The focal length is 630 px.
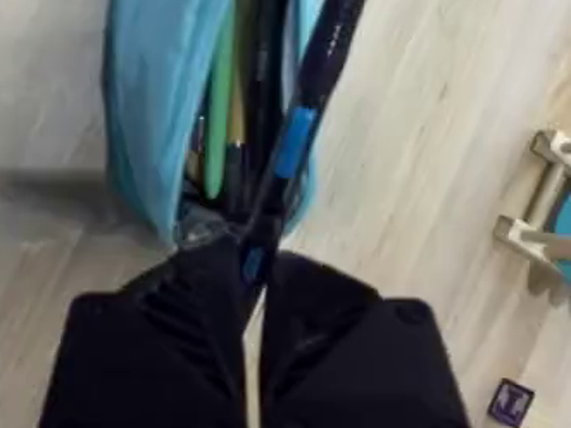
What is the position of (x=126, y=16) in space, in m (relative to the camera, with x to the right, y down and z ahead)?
(-0.070, -0.087, 0.275)

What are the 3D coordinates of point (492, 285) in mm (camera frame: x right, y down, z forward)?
(146, 51, 457)

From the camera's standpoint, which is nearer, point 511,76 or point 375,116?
point 375,116

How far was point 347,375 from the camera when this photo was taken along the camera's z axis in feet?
0.424

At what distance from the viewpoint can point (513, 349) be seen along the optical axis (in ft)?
1.555

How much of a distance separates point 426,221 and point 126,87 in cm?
22.9

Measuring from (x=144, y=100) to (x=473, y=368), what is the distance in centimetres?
31.8

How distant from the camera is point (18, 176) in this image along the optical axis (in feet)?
0.979

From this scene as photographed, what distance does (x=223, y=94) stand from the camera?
0.999 feet

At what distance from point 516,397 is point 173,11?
36.1 centimetres

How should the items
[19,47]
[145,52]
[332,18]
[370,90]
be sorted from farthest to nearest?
[370,90], [19,47], [145,52], [332,18]

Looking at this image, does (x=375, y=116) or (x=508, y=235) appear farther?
(x=508, y=235)

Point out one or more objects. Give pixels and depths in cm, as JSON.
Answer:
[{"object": "pen", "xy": [313, 71], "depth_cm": 19.0}, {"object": "bag", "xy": [171, 56], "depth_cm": 24.3}]

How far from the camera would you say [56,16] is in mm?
299

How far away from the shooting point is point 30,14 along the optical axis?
11.55 inches

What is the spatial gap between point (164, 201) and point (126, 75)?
58mm

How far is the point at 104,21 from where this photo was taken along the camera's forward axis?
0.310m

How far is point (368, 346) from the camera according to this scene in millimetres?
138
